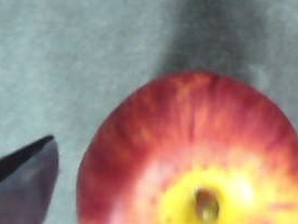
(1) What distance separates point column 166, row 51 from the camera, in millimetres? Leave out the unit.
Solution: 202
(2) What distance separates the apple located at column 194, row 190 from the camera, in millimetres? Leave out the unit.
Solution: 145
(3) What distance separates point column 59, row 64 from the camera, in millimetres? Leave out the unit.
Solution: 213
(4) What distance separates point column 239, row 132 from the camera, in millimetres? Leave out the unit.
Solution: 140
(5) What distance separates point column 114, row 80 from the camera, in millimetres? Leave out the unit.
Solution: 208
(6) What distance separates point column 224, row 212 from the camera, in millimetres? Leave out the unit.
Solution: 145
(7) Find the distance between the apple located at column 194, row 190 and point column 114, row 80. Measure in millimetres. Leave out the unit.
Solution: 77
